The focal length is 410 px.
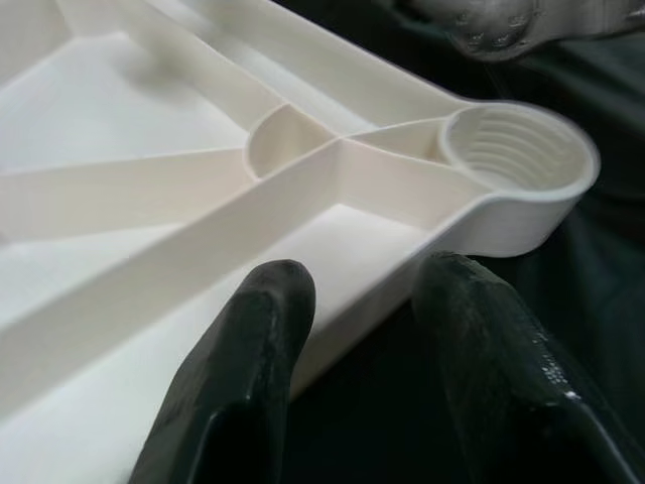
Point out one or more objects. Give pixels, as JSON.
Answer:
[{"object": "socket", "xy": [519, 151]}]

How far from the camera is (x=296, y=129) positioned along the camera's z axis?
0.577 ft

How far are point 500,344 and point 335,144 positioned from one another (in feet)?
0.35

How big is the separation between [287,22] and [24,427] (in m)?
0.23

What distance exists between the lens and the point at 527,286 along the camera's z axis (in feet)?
0.50

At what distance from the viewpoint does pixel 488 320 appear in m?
0.07

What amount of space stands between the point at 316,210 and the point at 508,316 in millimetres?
105

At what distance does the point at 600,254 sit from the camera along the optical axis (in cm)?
16.4

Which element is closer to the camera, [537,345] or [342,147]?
[537,345]

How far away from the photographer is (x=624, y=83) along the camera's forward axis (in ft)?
0.77

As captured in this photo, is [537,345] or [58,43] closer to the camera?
[537,345]

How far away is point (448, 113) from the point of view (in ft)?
0.59

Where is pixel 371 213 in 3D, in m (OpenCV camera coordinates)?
(0.017, -0.011, 0.164)

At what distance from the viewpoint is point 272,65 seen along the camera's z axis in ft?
0.84

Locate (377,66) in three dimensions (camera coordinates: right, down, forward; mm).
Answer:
(25, -87, 203)

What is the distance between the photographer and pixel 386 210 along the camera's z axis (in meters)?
0.16

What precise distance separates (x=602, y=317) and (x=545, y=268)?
25mm
